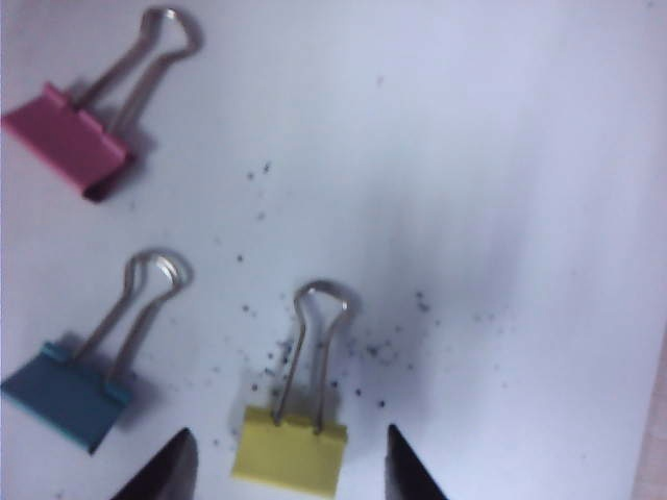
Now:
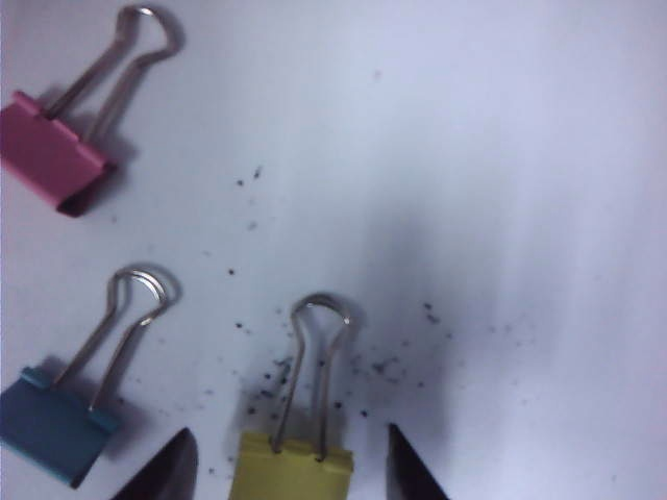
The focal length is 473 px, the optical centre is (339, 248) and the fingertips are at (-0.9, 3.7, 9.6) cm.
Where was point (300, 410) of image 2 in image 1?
[299, 388]
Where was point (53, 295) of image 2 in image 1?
[74, 275]
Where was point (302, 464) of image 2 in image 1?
[301, 436]
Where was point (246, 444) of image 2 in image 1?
[249, 418]
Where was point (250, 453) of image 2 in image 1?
[253, 427]
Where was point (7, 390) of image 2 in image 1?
[30, 362]
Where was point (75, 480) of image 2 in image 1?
[91, 447]
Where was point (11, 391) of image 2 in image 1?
[34, 363]
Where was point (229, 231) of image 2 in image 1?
[238, 221]
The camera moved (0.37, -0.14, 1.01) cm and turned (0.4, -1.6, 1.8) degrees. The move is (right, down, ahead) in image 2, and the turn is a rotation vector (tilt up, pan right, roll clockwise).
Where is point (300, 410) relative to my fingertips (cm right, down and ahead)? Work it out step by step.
In image 1: (299, 388)
Lens distortion: small
Corrected for the turn = (299, 388) rotated by (-0.4, 1.6, -1.8) degrees = (317, 392)
Disparity in y = 392 - 410 = -18 px
Pixels from centre = 392 - 248 = 144 px
Depth = (focal length * move down - pixels from centre * move ahead) / disparity = (473 * (-0.14) - 144 * 1.01) / (-18) = (-66.22 - 145.44) / (-18) = -211.66 / (-18) = 11.8 cm
Right of the camera = (x - centre x) * depth / focal length = (300 - 339) * 11.8 / 473 = -1.0 cm
Down from the camera = (y - centre y) * depth / focal length = (410 - 248) * 11.8 / 473 = 4.0 cm
From the fingertips = (right, down, depth) - fingertips = (-1.0, 4.0, 11.8) - (-0.9, 3.7, 9.6) = (-0.1, 0.3, 2.2) cm
Between the fingers? no
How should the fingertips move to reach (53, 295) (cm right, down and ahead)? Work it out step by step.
In image 1: (74, 275)
Lens distortion: small
Corrected for the turn = (74, 275) rotated by (-0.4, 1.6, -1.8) degrees = (92, 286)
Disparity in x = 92 - 53 = 39 px
Pixels from centre = 92 - 339 = -247 px
Depth = (focal length * move right - pixels from centre * move ahead) / disparity = (473 * 0.37 - (-247) * 1.01) / 39 = (175.01 - (-249.47)) / 39 = 424.48 / 39 = 10.9 cm
Right of the camera = (x - centre x) * depth / focal length = (53 - 339) * 10.9 / 473 = -6.6 cm
Down from the camera = (y - centre y) * depth / focal length = (295 - 248) * 10.9 / 473 = 1.1 cm
From the fingertips = (right, down, depth) - fingertips = (-6.6, 1.1, 10.9) - (-0.9, 3.7, 9.6) = (-5.7, -2.6, 1.3) cm
Between the fingers? no
